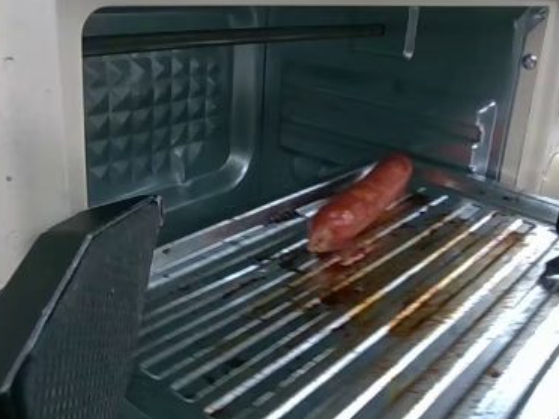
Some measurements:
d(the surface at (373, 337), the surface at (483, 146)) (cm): 18
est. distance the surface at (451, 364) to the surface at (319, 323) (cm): 6
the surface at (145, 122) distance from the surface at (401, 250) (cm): 21
